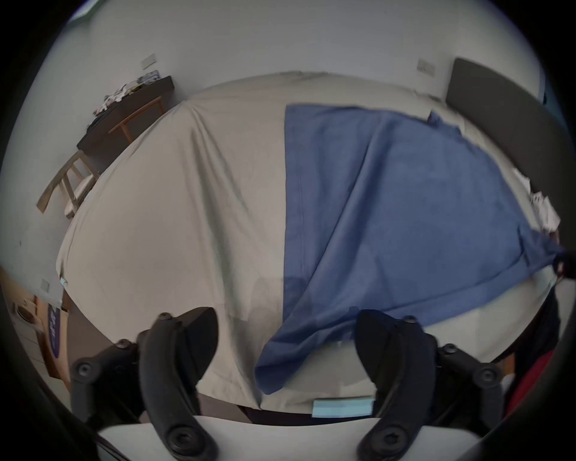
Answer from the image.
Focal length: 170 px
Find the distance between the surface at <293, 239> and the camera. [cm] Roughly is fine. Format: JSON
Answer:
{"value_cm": 16}
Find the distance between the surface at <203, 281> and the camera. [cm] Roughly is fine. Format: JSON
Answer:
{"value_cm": 14}
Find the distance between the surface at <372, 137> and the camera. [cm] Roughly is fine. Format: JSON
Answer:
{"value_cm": 26}
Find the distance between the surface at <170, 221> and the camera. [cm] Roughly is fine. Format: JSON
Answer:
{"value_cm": 19}
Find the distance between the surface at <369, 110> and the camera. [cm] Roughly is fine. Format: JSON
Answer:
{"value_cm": 36}
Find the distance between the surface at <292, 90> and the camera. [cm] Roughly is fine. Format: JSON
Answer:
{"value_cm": 50}
